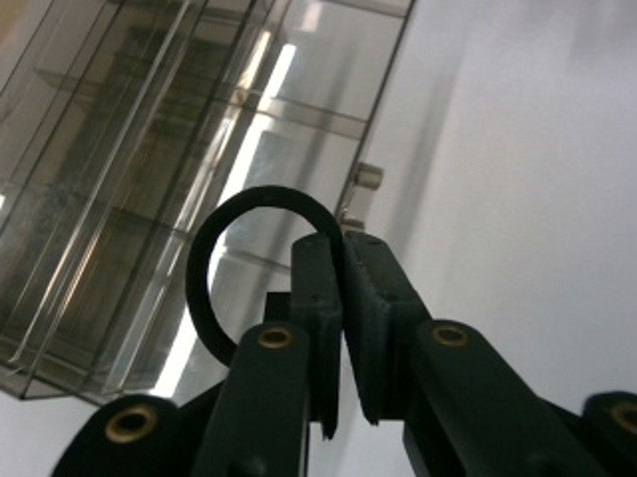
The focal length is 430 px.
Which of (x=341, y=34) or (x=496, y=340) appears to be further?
(x=341, y=34)

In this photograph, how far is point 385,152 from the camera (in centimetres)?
27.2

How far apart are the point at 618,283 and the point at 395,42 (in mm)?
199

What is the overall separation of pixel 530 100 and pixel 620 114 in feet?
0.162

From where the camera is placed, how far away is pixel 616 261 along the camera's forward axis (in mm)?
237

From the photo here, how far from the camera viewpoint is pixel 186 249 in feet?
0.778

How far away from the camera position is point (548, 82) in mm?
271

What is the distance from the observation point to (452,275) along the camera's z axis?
0.245 meters

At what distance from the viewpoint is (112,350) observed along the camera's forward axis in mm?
202

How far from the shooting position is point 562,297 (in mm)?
235

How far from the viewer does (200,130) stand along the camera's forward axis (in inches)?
8.72

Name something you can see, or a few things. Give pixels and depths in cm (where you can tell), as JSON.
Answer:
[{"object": "small drawer knob", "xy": [367, 177], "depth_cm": 18.1}, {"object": "cabinet", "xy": [128, 169]}, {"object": "thin black ring", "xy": [196, 273]}]

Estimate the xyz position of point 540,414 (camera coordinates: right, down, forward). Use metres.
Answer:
(0.028, 0.022, 0.055)

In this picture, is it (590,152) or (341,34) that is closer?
(590,152)

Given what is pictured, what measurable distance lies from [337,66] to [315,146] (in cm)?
6.2

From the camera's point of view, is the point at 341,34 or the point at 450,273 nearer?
the point at 450,273

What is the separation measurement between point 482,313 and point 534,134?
11.3 centimetres

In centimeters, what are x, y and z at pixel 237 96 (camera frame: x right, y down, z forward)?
(-4.7, -8.2, 24.7)
